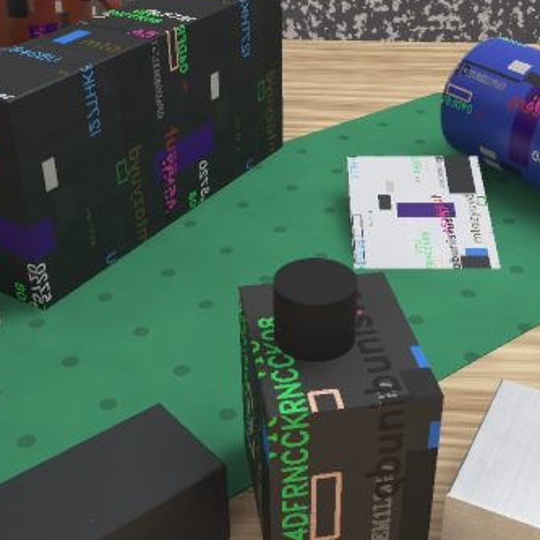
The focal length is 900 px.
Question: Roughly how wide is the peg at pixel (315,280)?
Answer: approx. 0.9 inches

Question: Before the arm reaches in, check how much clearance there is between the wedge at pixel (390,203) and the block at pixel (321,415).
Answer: approx. 4.1 inches

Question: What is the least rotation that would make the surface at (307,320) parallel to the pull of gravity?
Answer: approx. 0°

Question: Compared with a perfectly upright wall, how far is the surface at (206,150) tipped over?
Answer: approx. 0°

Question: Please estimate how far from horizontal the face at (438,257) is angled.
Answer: approx. 17°

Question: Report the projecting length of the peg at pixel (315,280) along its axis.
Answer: approx. 0.7 inches

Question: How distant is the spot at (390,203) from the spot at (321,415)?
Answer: approx. 8.6 inches

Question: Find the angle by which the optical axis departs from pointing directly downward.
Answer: approx. 57°

